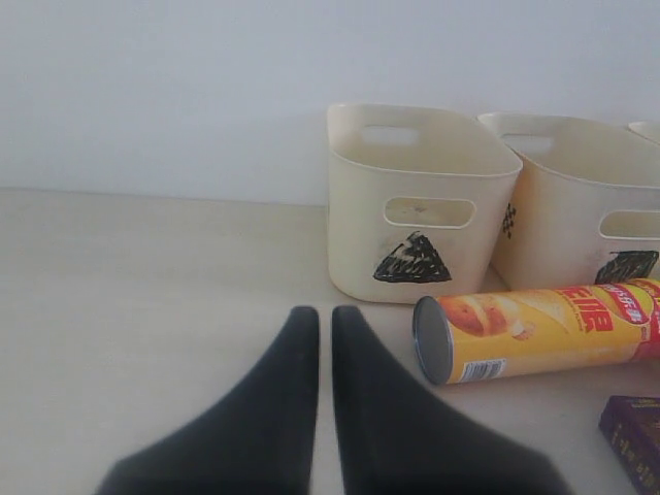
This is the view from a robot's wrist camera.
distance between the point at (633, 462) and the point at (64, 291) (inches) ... 18.6
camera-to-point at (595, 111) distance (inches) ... 25.7
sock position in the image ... Can't see any sock.
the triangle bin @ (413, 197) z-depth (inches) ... 17.1
